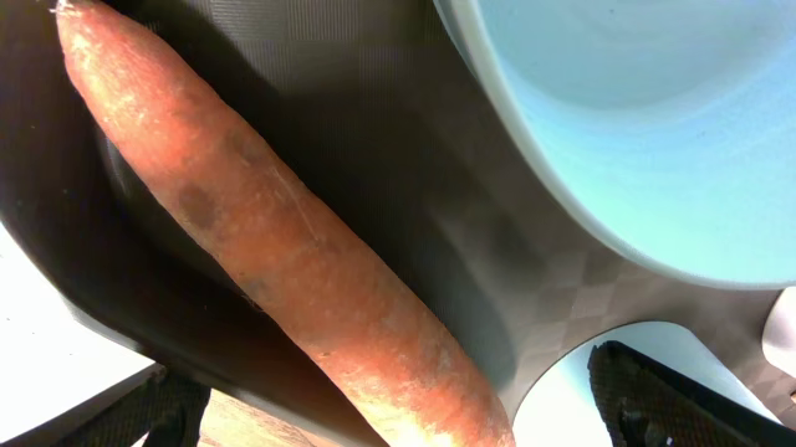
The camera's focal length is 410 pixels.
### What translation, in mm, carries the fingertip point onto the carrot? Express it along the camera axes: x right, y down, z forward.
(-18, -27, -22)

